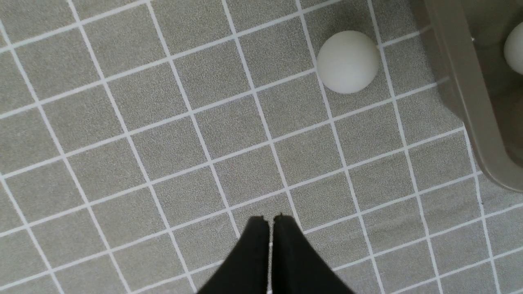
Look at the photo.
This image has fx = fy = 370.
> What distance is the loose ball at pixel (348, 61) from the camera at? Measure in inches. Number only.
9
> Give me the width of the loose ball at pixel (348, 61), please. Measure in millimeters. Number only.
40
